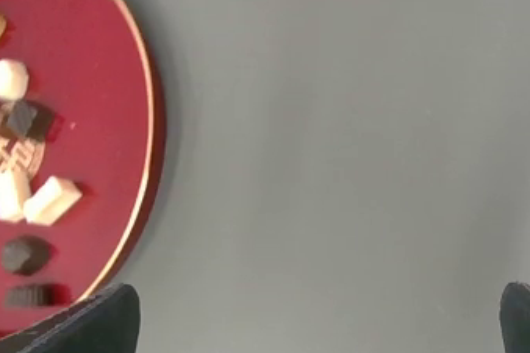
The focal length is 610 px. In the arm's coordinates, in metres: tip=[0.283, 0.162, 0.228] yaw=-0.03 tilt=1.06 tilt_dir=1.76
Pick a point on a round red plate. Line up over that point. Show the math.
Round red plate: at (71, 27)
Going straight down, the gripper lands at: (455, 300)
Offset right in the picture ≈ -0.282 m
Offset up in the picture ≈ 0.204 m
Picture right, in the arm's axes = (cos(yaw), sin(yaw)) = (cos(-0.03), sin(-0.03)) = (1.000, -0.030)
Picture up, in the arm's axes = (-sin(yaw), cos(yaw)) = (0.030, 1.000)
Move = offset right × picture right + offset up × picture up = -0.282 × (1.000, -0.030) + 0.204 × (0.030, 1.000) = (-0.276, 0.212) m
New position = tip + move = (0.283, 0.162) + (-0.276, 0.212) = (0.007, 0.374) m
Distance to move = √((-0.276)² + 0.212²) = 0.348 m
Lined up already (within 0.02 m)? 0.348 ≥ 0.02, so no
